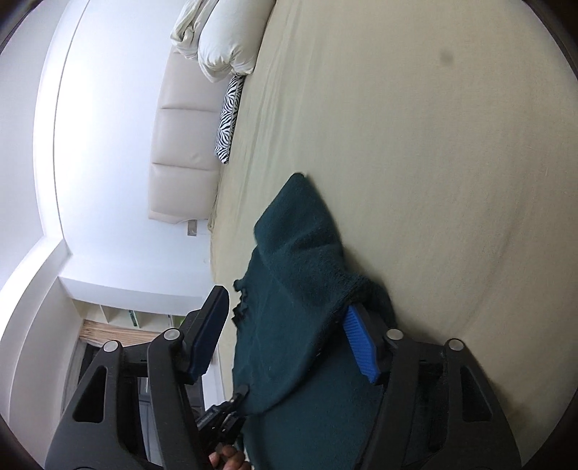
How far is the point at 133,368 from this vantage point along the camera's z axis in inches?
2.13
